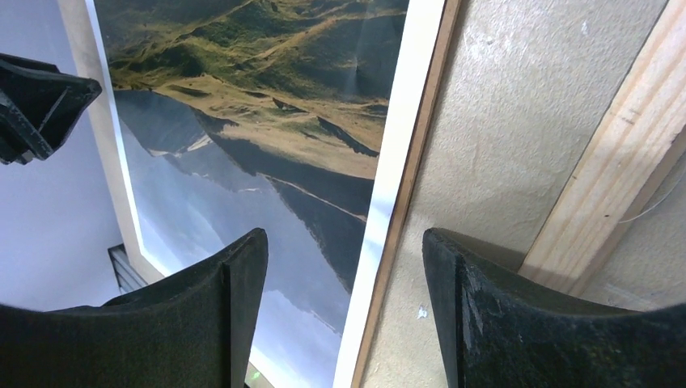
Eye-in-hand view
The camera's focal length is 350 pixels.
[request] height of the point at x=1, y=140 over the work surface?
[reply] Roughly 9 cm
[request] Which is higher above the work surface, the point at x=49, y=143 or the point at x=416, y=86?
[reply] The point at x=49, y=143
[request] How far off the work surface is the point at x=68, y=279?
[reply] Roughly 6 cm
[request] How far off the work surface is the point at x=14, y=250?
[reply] Roughly 9 cm
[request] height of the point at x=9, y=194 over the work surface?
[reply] Roughly 8 cm
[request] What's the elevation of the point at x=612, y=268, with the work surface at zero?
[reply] Roughly 0 cm
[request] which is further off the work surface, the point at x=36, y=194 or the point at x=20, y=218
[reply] The point at x=20, y=218
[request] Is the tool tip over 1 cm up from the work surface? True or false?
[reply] True
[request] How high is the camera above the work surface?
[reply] Roughly 13 cm
